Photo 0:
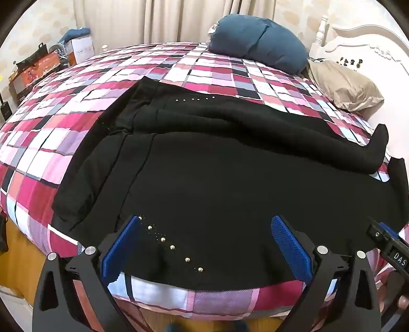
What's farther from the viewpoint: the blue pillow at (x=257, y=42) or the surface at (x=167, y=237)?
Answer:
The blue pillow at (x=257, y=42)
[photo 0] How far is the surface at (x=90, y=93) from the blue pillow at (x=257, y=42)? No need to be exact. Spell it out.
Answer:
Seventy-five centimetres
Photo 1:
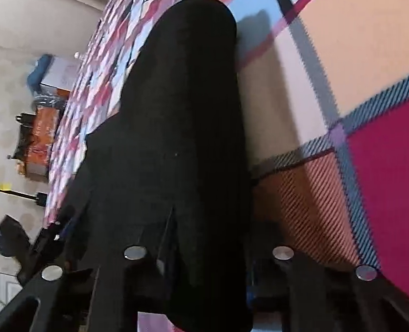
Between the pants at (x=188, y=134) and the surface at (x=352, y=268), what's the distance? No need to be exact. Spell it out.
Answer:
Eight centimetres
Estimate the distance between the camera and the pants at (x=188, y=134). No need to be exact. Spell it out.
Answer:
Eleven centimetres
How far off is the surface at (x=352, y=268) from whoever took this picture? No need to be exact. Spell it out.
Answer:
Seven centimetres
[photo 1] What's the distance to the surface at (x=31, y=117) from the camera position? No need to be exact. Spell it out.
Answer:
Two hundred nine centimetres
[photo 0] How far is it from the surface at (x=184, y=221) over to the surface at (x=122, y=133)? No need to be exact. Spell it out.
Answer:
Fifteen centimetres
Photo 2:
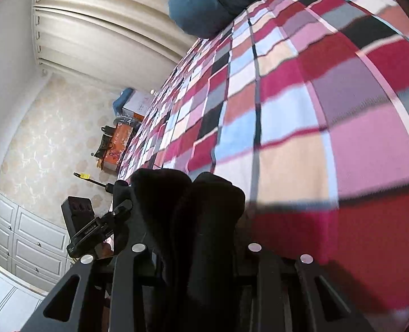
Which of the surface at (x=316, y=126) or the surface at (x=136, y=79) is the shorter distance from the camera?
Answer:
The surface at (x=316, y=126)
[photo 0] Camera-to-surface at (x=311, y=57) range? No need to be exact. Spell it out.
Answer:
Ninety-six centimetres
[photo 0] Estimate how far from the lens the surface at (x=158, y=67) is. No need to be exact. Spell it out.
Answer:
Forty-eight centimetres
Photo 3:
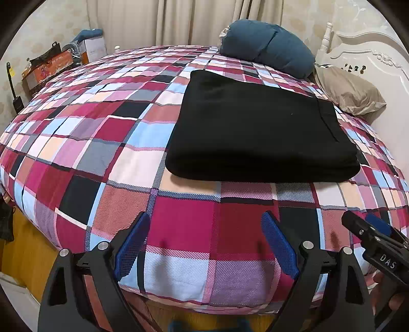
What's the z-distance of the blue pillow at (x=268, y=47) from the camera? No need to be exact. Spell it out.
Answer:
Fifty-six centimetres
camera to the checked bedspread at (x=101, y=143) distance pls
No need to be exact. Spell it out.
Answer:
Twenty centimetres
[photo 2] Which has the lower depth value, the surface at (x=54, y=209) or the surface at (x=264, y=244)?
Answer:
The surface at (x=264, y=244)
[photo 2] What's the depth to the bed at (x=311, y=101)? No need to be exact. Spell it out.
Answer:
Thirteen centimetres
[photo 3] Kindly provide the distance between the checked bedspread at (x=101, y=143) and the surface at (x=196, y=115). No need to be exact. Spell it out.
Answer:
Fifteen centimetres
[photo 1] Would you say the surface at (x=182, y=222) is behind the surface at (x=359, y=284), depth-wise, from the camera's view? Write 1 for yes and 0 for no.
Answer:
1
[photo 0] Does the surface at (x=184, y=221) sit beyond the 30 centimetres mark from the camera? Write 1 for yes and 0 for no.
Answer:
0
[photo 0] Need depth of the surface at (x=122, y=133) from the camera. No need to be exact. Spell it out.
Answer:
Twenty-one centimetres
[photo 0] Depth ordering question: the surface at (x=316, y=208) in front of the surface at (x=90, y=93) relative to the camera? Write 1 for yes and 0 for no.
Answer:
1
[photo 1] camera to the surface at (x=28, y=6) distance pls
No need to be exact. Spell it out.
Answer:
One hundred forty-two centimetres
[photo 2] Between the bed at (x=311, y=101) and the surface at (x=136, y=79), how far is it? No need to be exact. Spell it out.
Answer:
Two hundred four centimetres
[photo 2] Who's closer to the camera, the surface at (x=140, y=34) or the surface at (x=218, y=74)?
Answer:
The surface at (x=218, y=74)
